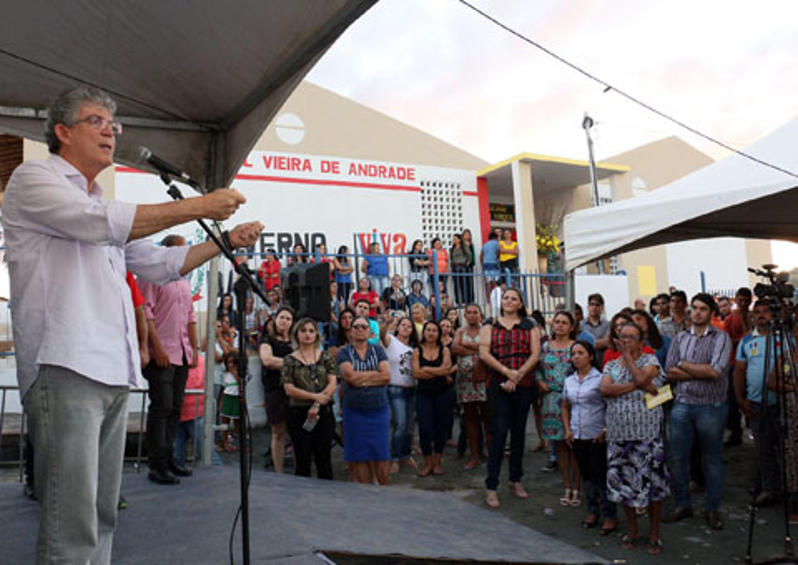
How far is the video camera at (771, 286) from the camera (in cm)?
427.0
